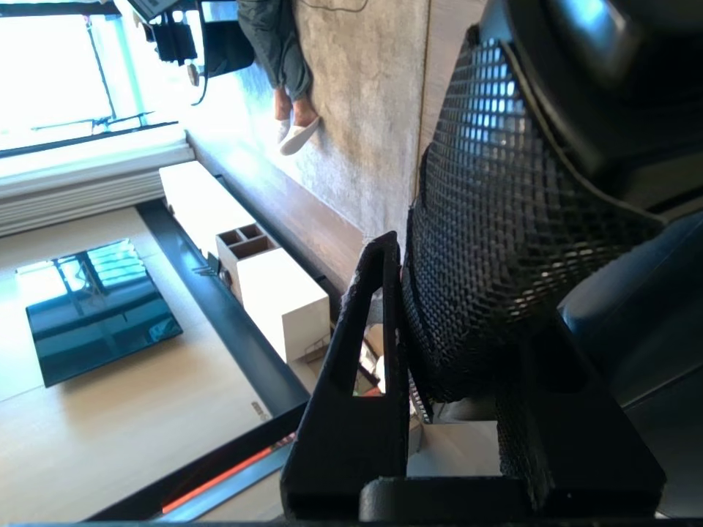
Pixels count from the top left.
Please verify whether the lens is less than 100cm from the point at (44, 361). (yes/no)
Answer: No.
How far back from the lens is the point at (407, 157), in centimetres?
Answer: 195.5cm.
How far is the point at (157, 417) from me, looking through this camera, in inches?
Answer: 106.5in.
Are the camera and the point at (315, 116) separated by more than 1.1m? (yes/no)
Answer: Yes.
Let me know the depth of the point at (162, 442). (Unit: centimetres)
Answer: 257.6cm.
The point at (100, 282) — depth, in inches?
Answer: 142.0in.
